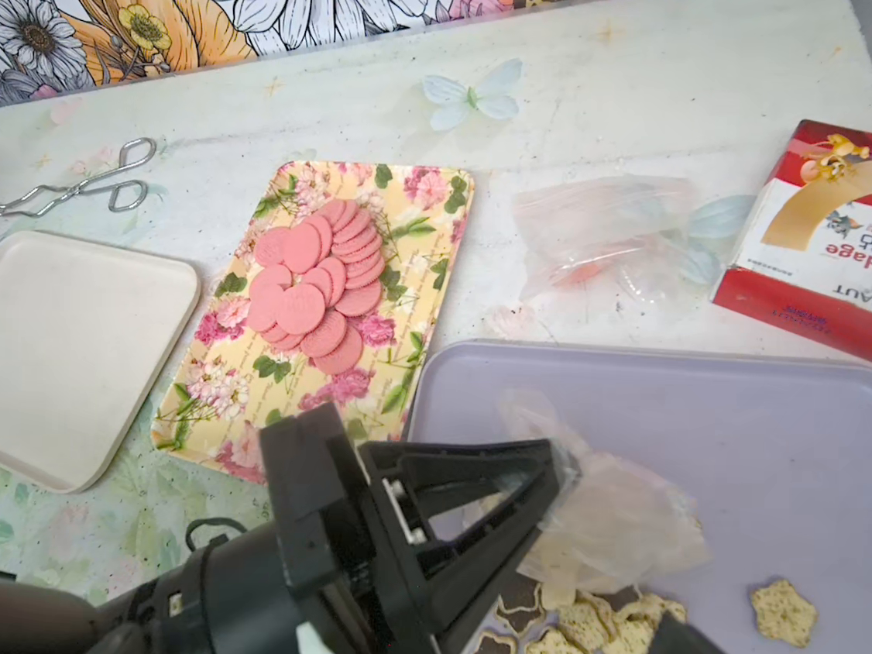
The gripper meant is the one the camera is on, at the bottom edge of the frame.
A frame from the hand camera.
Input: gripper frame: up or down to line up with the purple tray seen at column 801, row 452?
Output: down
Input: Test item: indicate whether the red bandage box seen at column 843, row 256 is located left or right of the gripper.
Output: right
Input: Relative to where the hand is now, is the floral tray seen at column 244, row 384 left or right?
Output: left
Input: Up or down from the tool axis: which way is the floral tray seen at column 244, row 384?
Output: down
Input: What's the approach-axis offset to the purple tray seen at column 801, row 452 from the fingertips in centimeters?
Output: 19.8 cm
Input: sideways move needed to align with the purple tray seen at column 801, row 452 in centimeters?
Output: right: 24.1 cm
